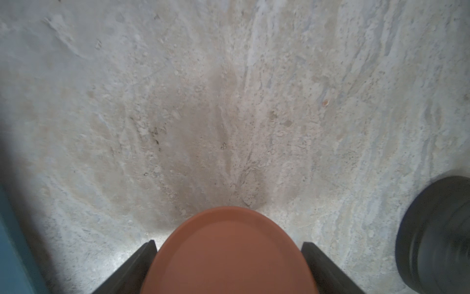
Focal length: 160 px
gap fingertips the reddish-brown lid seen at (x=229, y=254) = 2.2 centimetres
